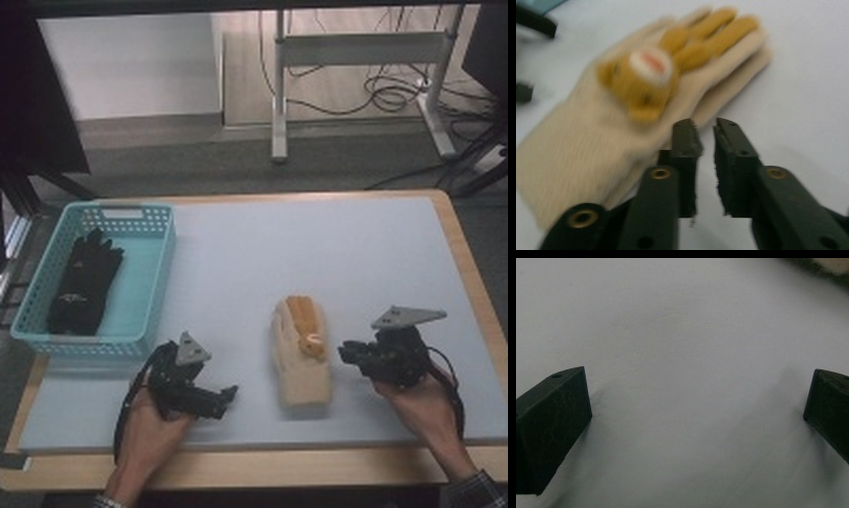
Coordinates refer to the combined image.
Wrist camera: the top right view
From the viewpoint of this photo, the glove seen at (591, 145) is 14.6cm away.
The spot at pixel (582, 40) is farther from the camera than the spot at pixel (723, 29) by 7.4cm.
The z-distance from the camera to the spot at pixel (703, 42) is 16.5cm.
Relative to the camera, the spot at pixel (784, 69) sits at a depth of 17.9cm.
